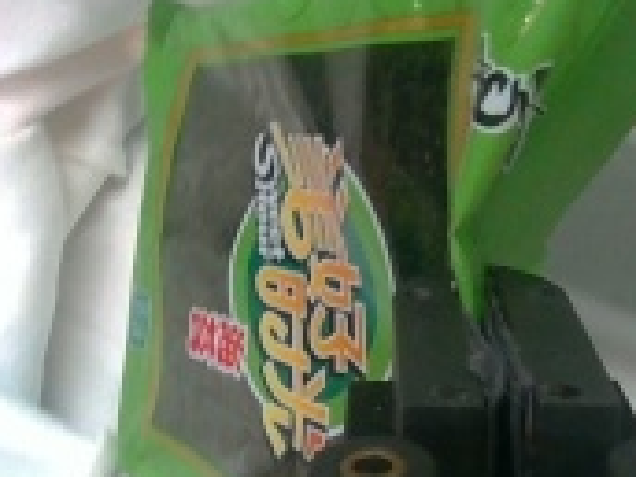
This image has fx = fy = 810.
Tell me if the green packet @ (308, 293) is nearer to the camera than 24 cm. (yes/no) yes
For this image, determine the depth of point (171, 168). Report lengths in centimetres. approximately 17.8 cm
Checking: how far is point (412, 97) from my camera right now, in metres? approximately 0.107 m
